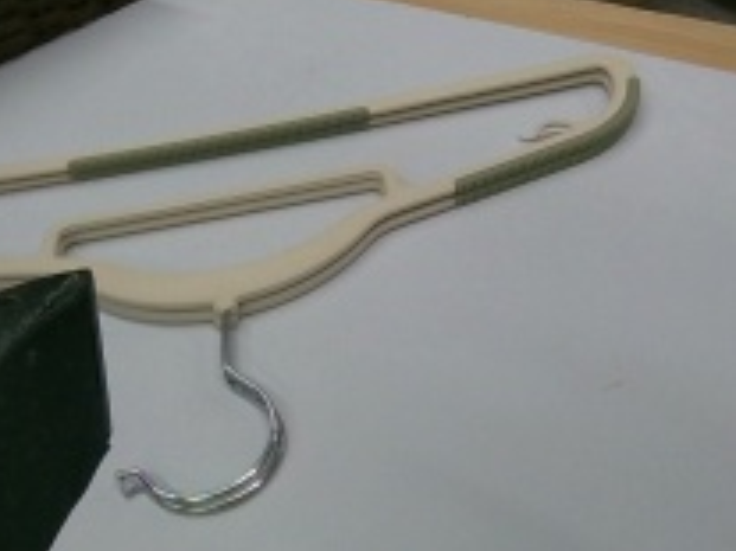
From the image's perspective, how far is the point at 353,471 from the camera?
243 mm

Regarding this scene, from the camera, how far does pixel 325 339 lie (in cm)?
28.5

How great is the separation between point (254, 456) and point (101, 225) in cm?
14.9

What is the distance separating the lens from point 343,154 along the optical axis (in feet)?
1.229

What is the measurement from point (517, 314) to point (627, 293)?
0.042 metres

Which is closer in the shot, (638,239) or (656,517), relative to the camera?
(656,517)

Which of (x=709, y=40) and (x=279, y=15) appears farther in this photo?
(x=279, y=15)

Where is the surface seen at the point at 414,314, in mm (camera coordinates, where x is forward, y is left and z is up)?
(289, -17, -14)

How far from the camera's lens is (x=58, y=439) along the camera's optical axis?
0.269ft

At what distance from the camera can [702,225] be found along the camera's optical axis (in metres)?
0.306

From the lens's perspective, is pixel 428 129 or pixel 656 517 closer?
pixel 656 517

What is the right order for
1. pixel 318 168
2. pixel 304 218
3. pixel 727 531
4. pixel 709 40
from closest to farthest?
pixel 727 531, pixel 304 218, pixel 318 168, pixel 709 40

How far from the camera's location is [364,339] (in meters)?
0.283

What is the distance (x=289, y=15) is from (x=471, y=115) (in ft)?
0.577

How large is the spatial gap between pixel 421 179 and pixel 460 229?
1.61 inches

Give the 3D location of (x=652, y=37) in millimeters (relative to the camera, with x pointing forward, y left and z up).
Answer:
(463, -175, 146)

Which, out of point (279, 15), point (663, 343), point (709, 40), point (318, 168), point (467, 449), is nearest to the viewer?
point (467, 449)

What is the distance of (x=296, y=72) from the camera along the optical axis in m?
0.439

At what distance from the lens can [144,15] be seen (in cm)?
52.3

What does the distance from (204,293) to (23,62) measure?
28.0 centimetres

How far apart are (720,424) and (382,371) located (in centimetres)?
11.0

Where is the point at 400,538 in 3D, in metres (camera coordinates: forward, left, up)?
(0.224, -0.009, -0.075)

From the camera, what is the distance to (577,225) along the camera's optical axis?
1.033ft
